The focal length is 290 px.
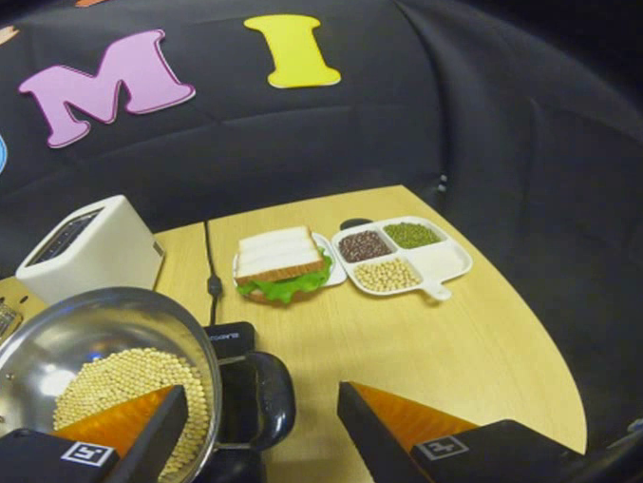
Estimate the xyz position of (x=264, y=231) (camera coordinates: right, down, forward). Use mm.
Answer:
(-90, -19, 457)

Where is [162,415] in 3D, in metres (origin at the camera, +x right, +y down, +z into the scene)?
(-0.062, 0.079, 0.083)

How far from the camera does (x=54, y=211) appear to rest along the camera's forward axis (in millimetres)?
515

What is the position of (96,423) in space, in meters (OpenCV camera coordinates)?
(-0.085, 0.078, 0.062)

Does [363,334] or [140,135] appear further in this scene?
[140,135]

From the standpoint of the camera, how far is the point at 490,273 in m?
0.323

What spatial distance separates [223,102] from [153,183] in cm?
27.8

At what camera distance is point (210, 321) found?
0.905 feet

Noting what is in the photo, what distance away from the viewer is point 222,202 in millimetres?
673

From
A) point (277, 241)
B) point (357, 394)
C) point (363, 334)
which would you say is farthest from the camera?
point (277, 241)

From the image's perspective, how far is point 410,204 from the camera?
1.625 ft

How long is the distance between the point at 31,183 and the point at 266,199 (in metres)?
0.672

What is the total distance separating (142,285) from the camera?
338 mm

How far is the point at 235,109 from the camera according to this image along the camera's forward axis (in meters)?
0.554

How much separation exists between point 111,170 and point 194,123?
0.238 m

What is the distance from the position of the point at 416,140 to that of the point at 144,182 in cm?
71.5

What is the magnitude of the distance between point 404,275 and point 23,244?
1.009 meters

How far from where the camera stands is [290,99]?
0.574 meters

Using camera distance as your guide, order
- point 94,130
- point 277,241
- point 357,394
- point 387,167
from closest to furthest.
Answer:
point 357,394 < point 277,241 < point 94,130 < point 387,167

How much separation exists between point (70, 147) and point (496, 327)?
2.901ft

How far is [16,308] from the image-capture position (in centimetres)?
33.1

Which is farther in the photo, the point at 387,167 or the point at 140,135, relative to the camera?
the point at 387,167

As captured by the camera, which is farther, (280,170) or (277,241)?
(280,170)
